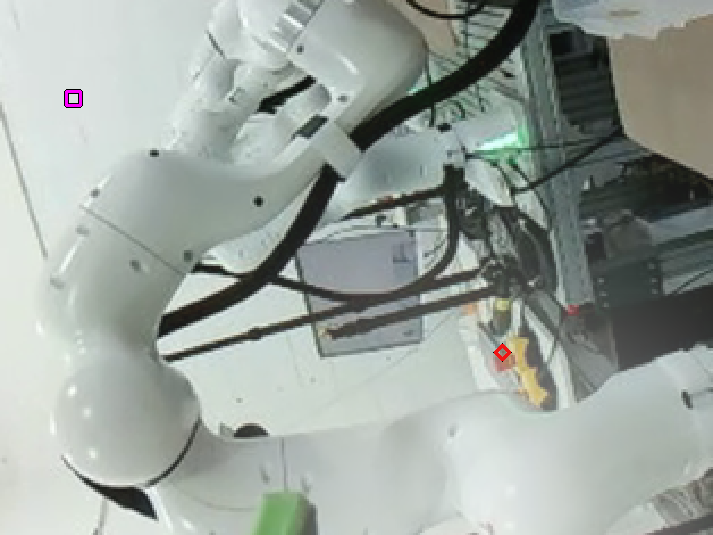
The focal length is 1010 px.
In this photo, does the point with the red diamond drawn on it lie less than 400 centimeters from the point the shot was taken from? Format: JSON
{"result": true}
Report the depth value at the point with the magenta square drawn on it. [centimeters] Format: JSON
{"result_cm": 438}
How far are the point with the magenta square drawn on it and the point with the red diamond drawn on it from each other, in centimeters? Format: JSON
{"result_cm": 294}
